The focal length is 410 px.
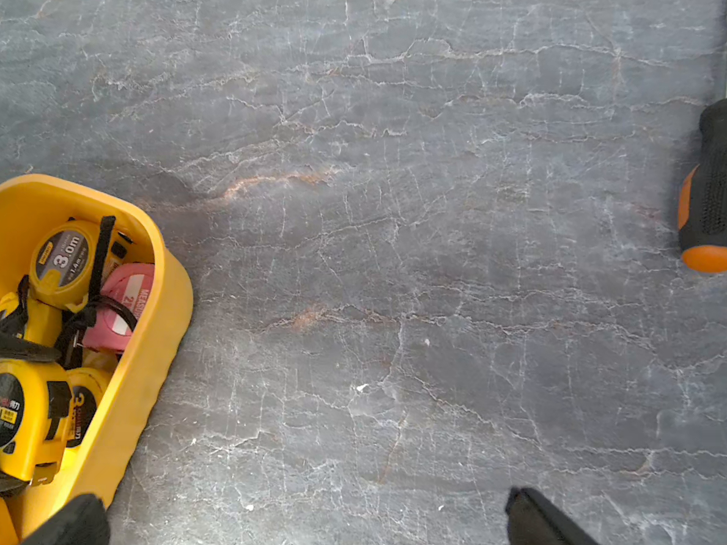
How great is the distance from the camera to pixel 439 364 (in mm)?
256

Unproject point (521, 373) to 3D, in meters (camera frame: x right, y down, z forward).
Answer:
(0.089, 0.055, 0.251)

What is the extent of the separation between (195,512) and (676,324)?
0.296 m

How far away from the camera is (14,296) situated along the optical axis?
0.860ft

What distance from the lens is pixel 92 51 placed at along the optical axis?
0.371m

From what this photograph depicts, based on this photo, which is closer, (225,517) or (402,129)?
(225,517)

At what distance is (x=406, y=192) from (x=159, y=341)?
18.7 cm

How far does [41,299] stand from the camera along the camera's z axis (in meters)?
0.252

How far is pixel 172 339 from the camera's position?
0.247 meters

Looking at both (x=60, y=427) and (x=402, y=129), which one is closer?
(x=60, y=427)

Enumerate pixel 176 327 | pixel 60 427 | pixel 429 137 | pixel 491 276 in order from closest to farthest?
pixel 60 427, pixel 176 327, pixel 491 276, pixel 429 137

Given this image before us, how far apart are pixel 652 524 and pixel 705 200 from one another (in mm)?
160

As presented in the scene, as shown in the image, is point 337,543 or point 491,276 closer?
point 337,543

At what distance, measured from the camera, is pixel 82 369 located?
0.224m

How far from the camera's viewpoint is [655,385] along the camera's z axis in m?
0.246

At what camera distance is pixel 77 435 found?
205 millimetres

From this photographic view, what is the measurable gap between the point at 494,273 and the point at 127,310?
0.768 feet

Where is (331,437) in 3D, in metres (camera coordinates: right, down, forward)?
(-0.021, 0.094, 0.245)

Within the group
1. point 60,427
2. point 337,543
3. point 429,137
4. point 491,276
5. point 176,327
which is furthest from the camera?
point 429,137

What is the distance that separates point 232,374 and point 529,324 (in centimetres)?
18.7

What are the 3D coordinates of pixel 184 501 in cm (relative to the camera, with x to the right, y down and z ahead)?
(-11.2, 13.4, 23.7)

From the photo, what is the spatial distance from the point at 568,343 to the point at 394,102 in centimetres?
19.5

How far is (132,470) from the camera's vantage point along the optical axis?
244 mm
